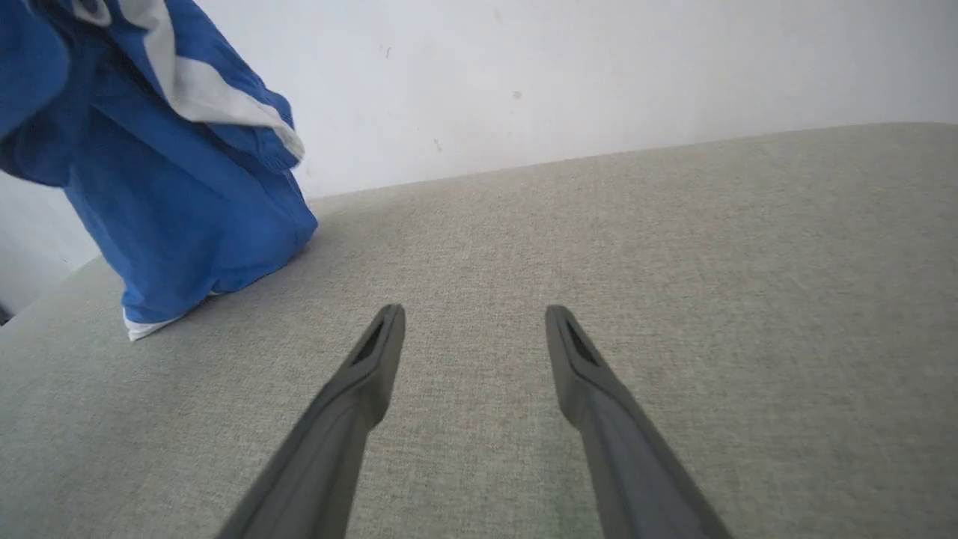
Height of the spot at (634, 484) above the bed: 8.2 cm
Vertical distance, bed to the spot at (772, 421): 0.0 cm
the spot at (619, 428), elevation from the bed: 8.1 cm
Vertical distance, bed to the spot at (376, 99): 3.1 cm
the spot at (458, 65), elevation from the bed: 5.2 cm
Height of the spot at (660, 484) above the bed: 8.3 cm
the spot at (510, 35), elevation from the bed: 7.2 cm
